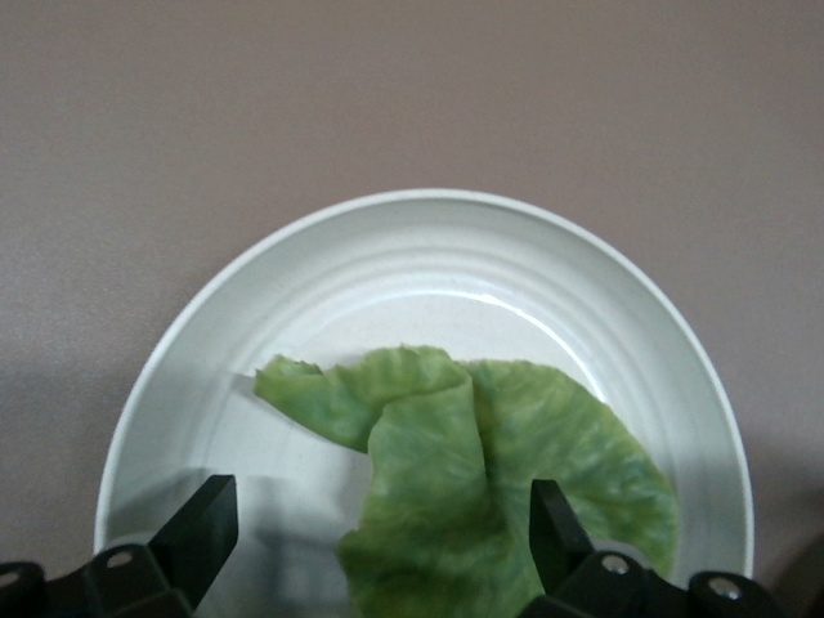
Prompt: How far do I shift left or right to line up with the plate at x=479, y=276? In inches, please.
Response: 1.3 in right

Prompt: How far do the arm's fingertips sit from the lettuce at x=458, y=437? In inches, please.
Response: 1.4 in

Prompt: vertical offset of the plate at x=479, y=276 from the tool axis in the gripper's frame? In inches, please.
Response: 2.9 in up

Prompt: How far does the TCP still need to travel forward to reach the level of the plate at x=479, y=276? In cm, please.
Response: 2.2 cm

